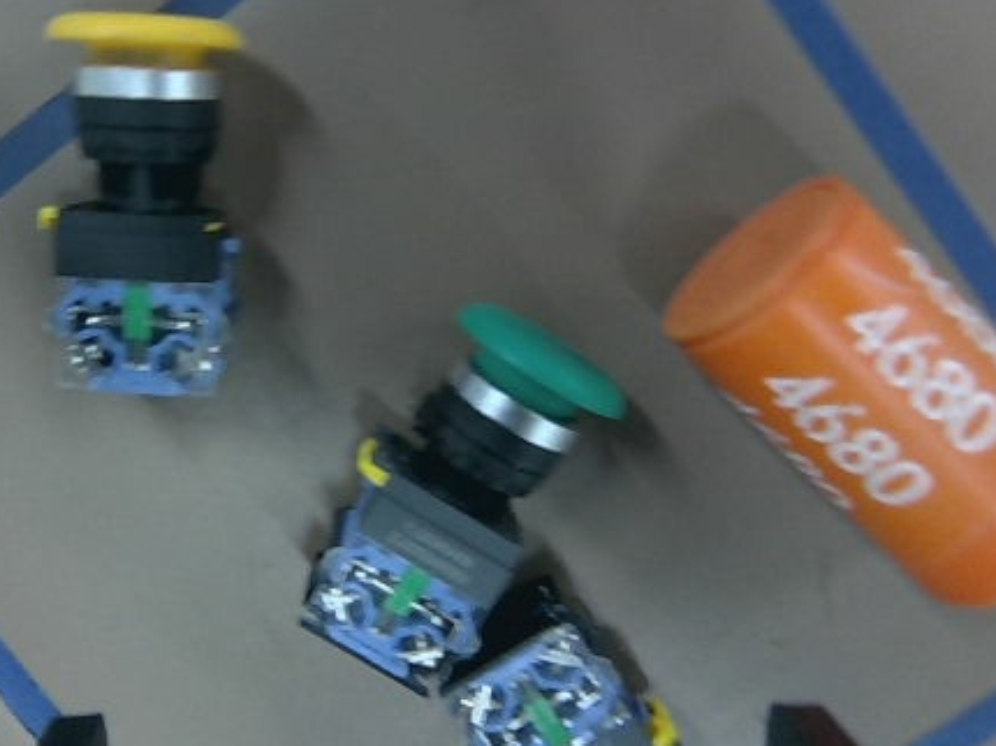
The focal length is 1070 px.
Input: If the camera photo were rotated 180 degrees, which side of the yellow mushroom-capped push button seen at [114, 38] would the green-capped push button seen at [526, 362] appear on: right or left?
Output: left
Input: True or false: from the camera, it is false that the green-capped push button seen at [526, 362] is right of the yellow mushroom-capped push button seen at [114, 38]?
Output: false
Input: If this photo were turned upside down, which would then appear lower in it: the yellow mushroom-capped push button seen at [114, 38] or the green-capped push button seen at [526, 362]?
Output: the yellow mushroom-capped push button
